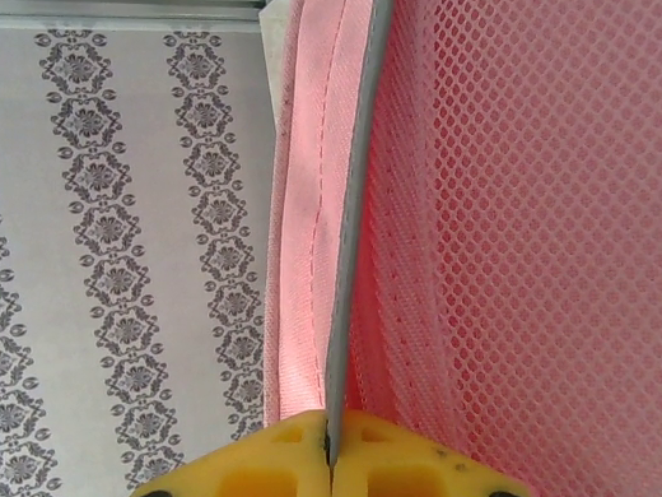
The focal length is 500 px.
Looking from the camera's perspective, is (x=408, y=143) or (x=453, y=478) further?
(x=408, y=143)

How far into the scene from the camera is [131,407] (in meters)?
0.593

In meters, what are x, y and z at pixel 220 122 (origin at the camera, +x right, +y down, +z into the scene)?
(-0.138, -0.157, 0.624)

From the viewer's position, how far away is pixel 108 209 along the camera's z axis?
567 mm

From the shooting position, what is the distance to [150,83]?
1.904ft

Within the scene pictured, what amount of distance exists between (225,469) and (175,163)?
0.573 m

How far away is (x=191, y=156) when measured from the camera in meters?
0.609

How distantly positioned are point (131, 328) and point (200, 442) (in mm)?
175

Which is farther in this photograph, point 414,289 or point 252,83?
point 252,83

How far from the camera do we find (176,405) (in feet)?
2.031

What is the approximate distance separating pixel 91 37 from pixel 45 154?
0.139 m

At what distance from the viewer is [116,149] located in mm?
567

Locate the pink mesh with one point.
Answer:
[559, 189]

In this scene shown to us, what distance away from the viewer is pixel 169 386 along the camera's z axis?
0.613m

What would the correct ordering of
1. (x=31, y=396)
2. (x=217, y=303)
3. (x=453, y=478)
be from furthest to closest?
(x=217, y=303), (x=31, y=396), (x=453, y=478)

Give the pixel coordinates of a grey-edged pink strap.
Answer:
(321, 254)

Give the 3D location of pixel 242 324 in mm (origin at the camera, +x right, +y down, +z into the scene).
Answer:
(-115, 99, 654)

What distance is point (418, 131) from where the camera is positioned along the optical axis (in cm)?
10.5

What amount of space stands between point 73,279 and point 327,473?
0.563 metres
